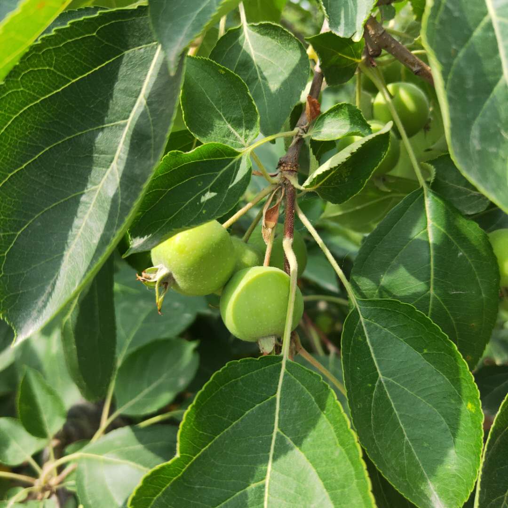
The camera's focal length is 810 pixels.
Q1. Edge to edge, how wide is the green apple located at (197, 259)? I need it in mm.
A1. about 24 mm

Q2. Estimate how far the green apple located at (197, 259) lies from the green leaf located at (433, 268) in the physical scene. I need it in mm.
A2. about 75 mm

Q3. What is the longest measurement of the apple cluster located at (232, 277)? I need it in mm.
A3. about 47 mm

